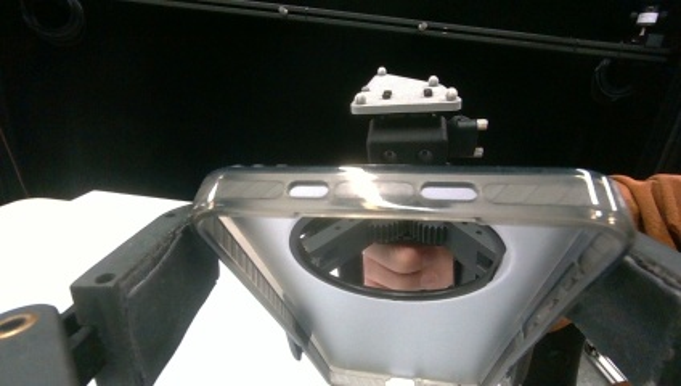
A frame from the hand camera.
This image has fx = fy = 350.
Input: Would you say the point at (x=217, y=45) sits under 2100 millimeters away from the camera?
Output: Yes.
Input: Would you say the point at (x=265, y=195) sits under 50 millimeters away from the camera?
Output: No.
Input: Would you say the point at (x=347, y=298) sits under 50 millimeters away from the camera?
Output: No.
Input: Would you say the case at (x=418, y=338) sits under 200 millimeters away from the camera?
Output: Yes.
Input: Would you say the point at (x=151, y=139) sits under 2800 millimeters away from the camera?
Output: Yes.
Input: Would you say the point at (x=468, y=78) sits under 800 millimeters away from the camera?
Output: No.
